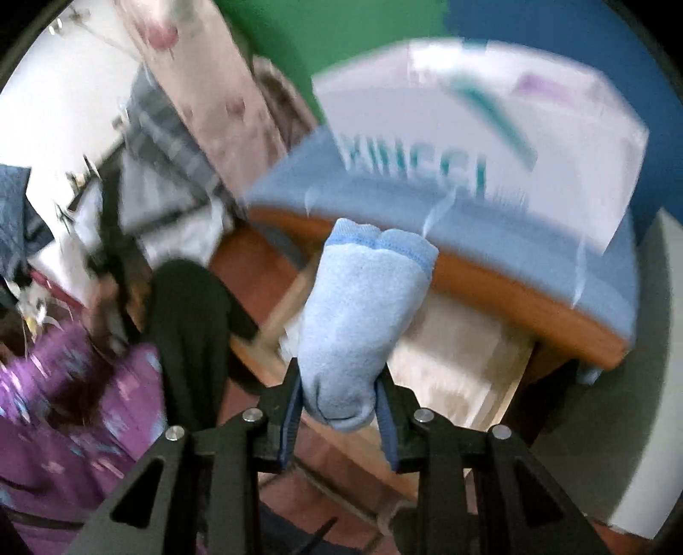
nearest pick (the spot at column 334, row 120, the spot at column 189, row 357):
spot at column 334, row 120
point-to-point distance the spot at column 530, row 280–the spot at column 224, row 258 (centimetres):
126.8
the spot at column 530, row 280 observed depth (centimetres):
15.5
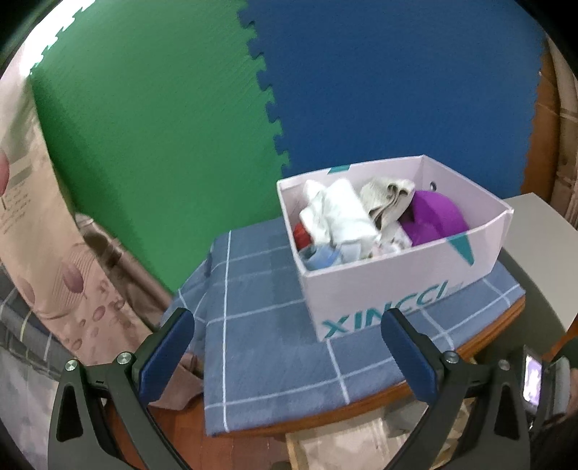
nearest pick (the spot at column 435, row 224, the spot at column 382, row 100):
spot at column 435, row 224
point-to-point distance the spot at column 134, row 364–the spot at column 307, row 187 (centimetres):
32.6
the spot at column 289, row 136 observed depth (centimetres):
45.1
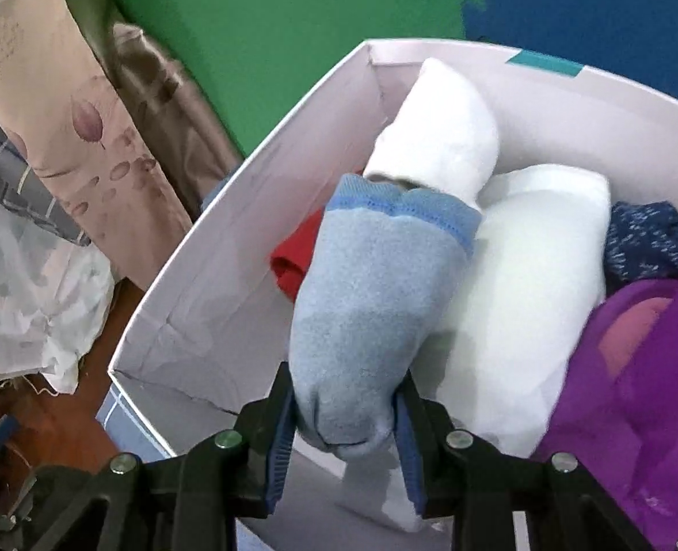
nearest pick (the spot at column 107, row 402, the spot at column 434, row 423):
spot at column 434, row 423
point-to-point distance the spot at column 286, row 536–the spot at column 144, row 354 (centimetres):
9.3
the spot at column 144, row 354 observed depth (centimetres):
13.2
